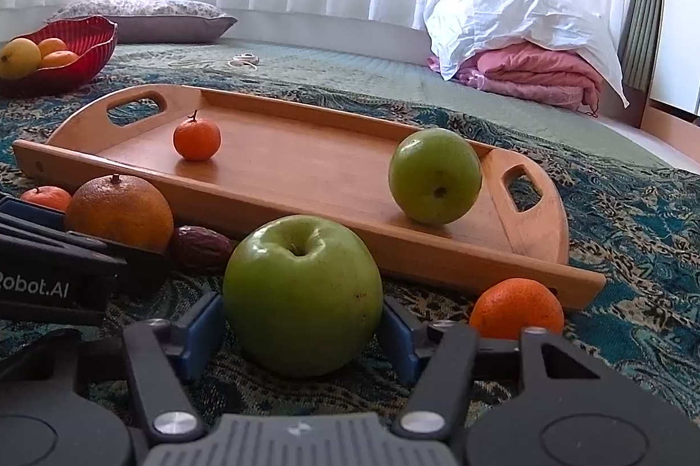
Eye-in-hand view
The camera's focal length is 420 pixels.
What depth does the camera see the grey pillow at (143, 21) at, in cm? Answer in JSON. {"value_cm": 130.6}
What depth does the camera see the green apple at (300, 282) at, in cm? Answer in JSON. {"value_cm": 11.2}
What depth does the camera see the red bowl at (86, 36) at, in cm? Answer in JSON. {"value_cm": 62.3}
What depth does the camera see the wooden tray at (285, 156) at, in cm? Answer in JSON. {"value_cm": 34.1}
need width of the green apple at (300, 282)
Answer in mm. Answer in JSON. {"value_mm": 47}
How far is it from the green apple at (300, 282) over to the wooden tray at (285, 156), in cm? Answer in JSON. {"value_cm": 23.6}
